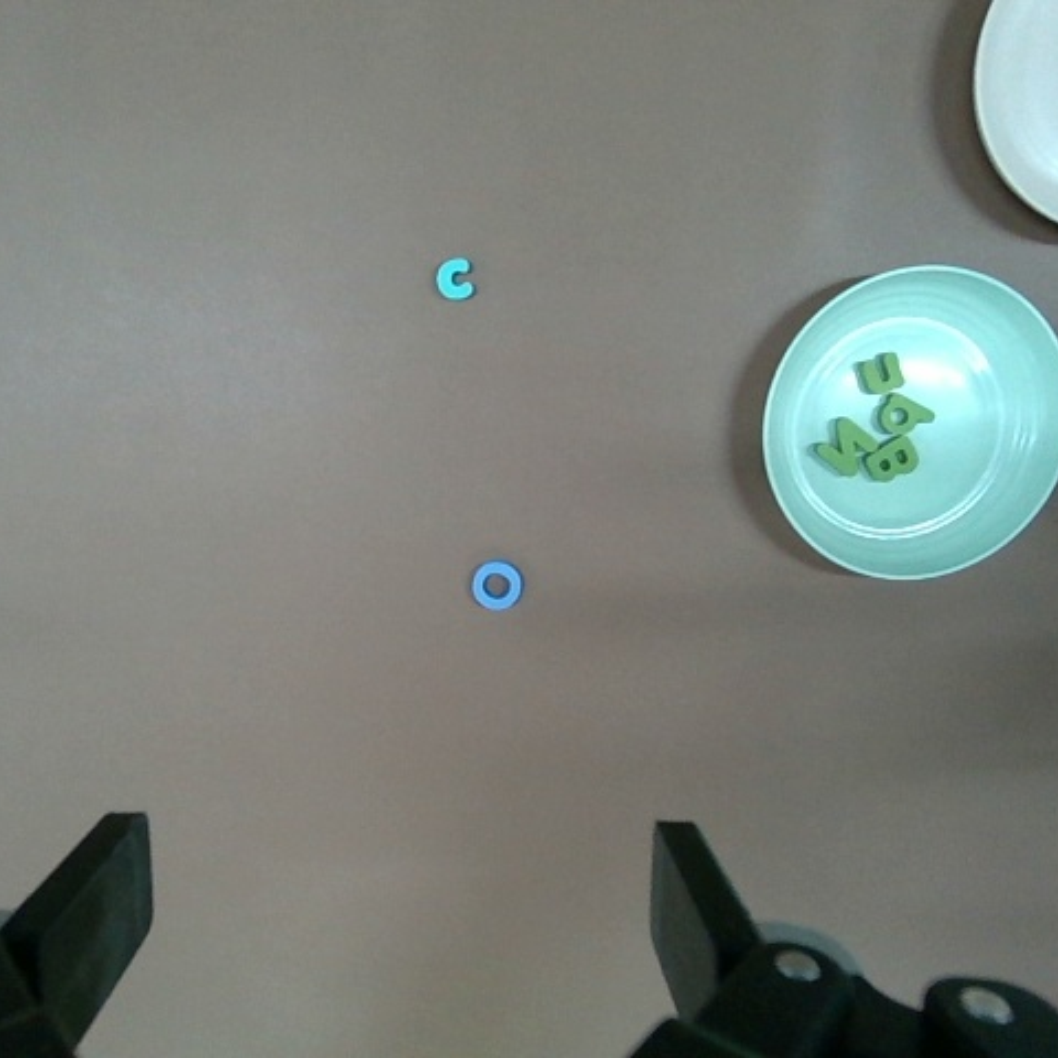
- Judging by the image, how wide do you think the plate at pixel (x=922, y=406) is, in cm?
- approx. 19.8 cm
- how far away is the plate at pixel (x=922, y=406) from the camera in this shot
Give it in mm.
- approx. 555 mm
